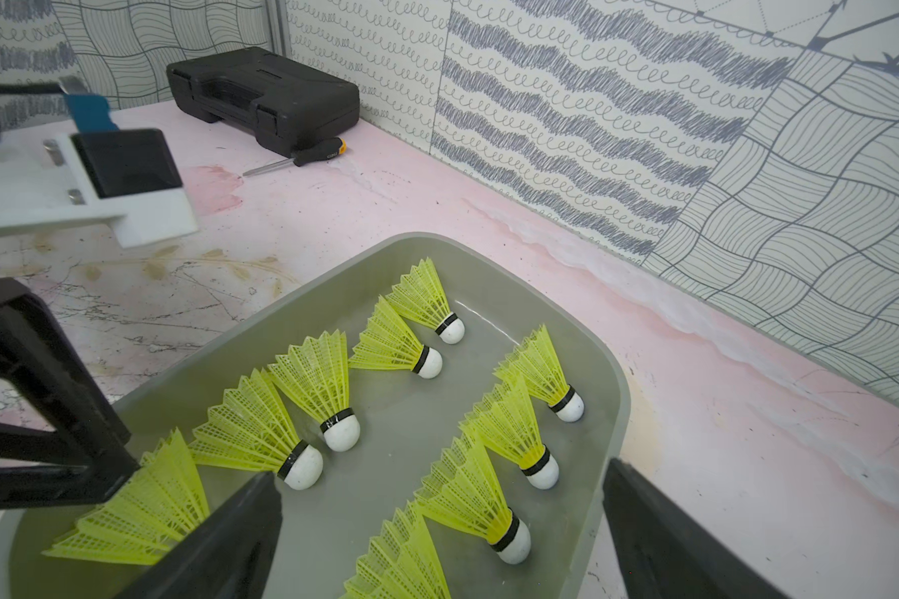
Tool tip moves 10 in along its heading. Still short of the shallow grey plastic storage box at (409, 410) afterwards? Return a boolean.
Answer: False
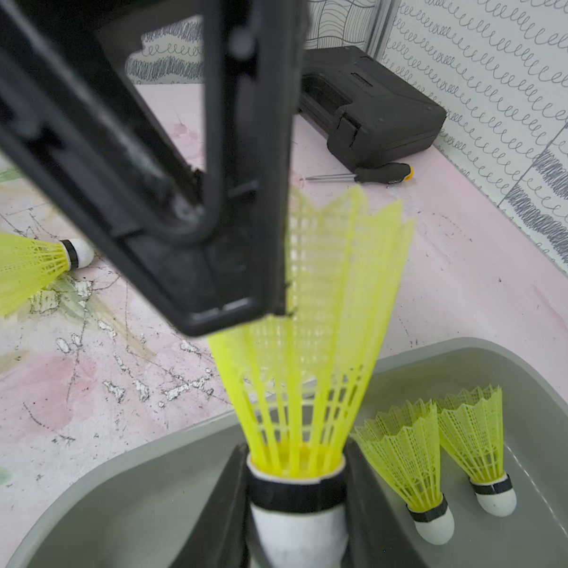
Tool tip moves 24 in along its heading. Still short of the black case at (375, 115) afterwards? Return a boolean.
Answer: False
